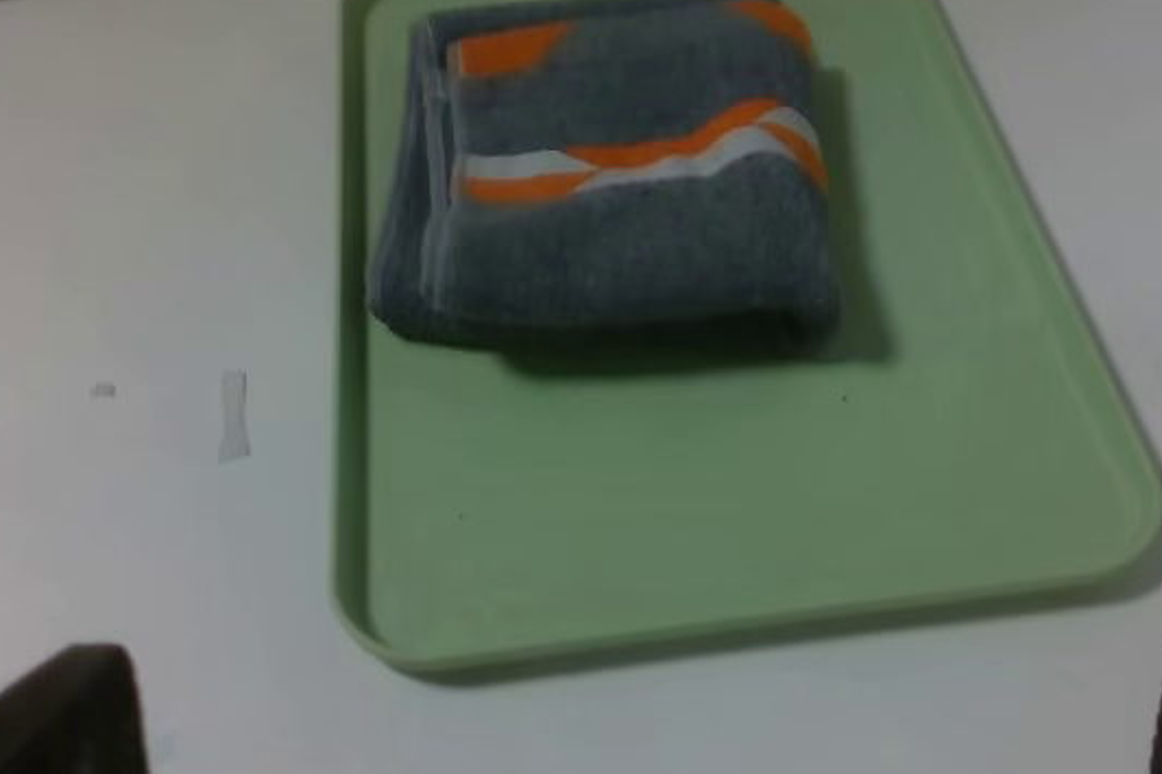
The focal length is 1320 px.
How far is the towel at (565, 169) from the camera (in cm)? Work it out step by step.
True size ≈ 16.4 cm
Edge pixels: (396, 172), (825, 165)
Size in the image = √((825 − 396)² + (172 − 165)²) = 429 px
Depth = focal length × true size / size in the image = 1320 × 16.4 / 429 = 50.5 cm
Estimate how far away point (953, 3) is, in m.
0.607
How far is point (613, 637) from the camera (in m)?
0.414
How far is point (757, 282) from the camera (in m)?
0.452
